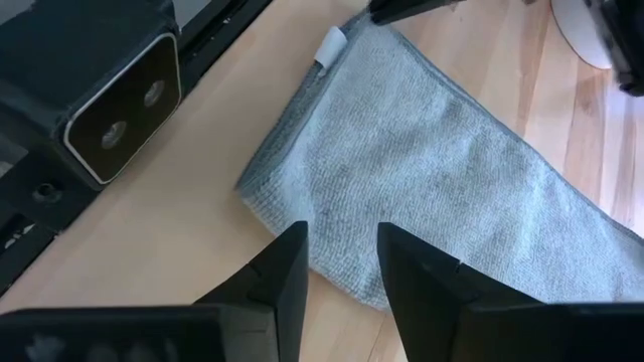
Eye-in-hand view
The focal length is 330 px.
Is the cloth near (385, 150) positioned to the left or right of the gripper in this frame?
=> Right
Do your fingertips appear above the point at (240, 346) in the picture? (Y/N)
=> Y
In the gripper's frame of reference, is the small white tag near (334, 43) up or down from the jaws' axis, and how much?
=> Up: 6.3 cm
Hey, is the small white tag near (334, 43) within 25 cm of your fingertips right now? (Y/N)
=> Y
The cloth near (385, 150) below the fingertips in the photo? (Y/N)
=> N
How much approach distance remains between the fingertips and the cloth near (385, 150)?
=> About 5.9 cm
